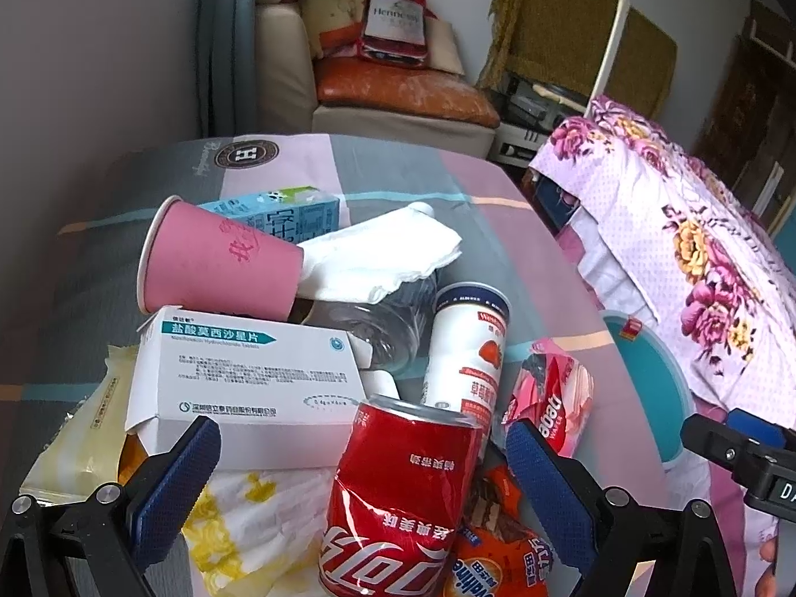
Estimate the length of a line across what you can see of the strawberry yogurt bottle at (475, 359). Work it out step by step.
True size ~ 4.6 cm
Opposite edges: (428, 352), (502, 363)
Size in pixels = sqrt((502 - 428)**2 + (363 - 352)**2) = 75 px
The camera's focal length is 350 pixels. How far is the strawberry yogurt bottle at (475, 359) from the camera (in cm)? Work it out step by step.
Depth = focal length * true size / size in pixels = 350 * 4.6 / 75 = 21.5 cm
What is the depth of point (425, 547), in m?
0.12
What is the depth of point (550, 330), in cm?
28.1
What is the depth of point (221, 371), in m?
0.15
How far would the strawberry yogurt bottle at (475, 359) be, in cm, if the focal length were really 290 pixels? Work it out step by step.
Depth = focal length * true size / size in pixels = 290 * 4.6 / 75 = 17.8 cm
